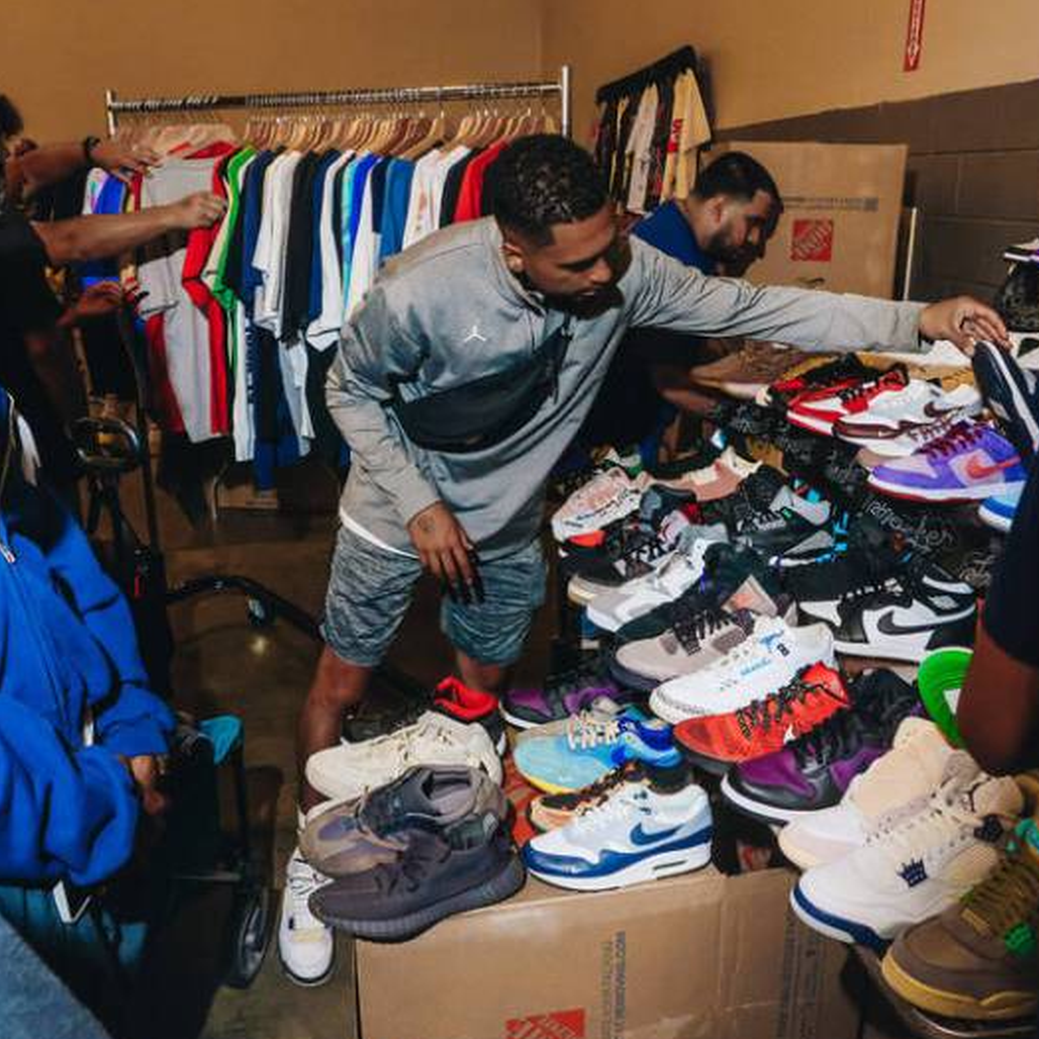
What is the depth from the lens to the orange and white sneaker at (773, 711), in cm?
202.3
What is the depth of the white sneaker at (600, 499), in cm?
310.9
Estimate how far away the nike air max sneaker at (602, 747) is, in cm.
231.1
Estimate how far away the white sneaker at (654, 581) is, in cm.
263.1
